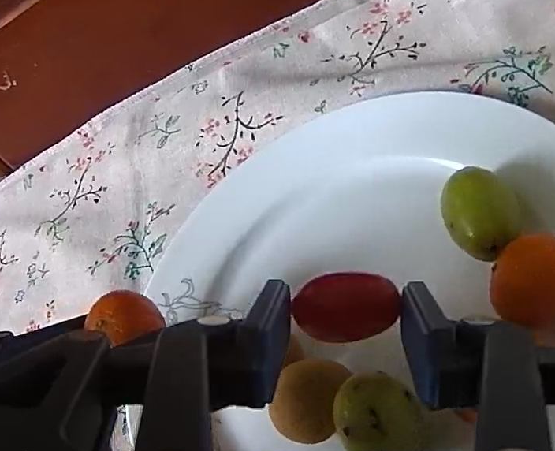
- camera range to point x=370, y=134: 25.3 cm
- point x=426, y=427 distance from viewpoint: 17.8 cm
- point x=117, y=169 observed depth: 34.8 cm
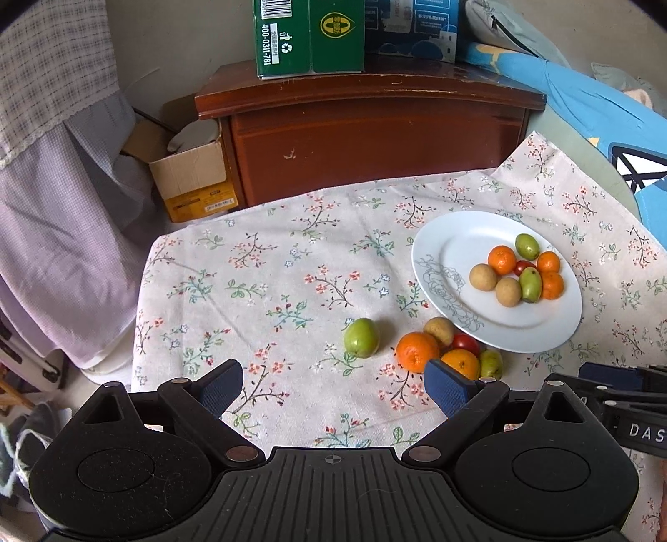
- camera range to point x=415, y=217: 37.8 cm
- point x=357, y=231 distance from viewpoint: 36.2 cm
- point x=326, y=264 observed depth: 33.0 cm
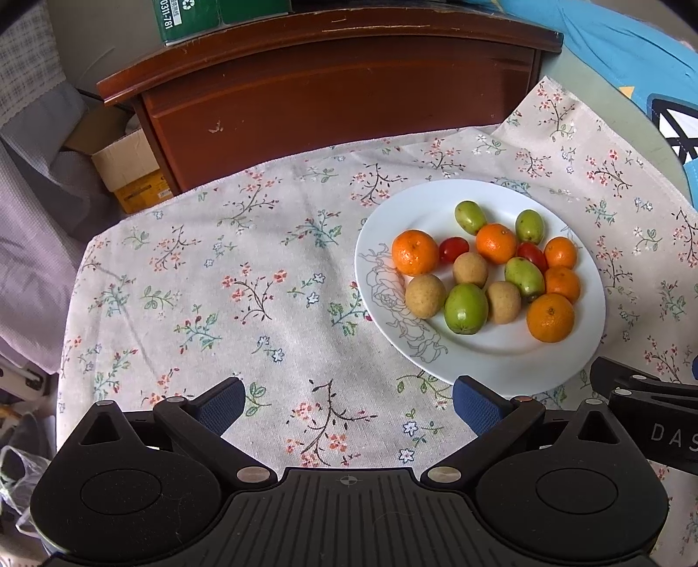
- camera range to point x=442, y=149: 33.9 cm
- point x=144, y=152 distance from viewpoint: 36.1 cm
- point x=485, y=502 observed depth: 5.0 cm
